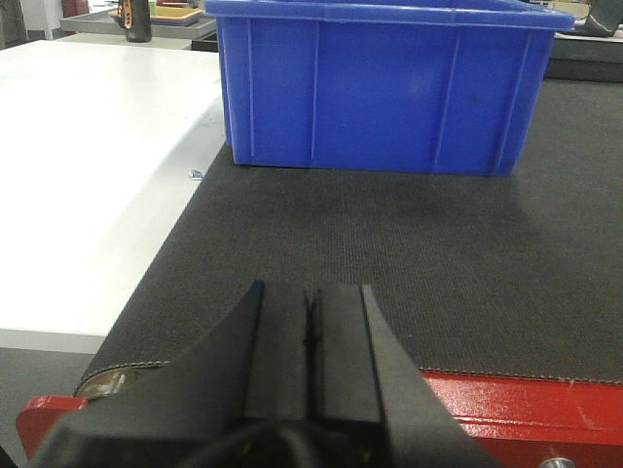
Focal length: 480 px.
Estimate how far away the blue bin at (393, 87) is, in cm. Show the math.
Actual span ≈ 31.5 cm
Edge pixels: (224, 87), (538, 87)
Span in the image = 538 − 224 = 314 px
Distance = focal length × actual span ÷ span in the image = 480 × 31.5 ÷ 314 = 48.2 cm
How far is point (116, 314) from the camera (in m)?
0.327
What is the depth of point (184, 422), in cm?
6.3
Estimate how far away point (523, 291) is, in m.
0.345
